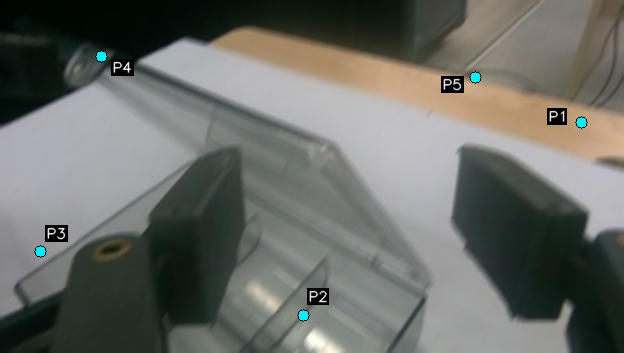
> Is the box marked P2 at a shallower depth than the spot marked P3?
yep
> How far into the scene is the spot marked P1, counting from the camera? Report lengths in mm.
around 330mm
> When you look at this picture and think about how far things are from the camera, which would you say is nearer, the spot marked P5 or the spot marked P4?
the spot marked P4
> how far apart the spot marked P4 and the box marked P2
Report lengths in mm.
around 167mm
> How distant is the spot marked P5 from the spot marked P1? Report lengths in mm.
around 1391mm
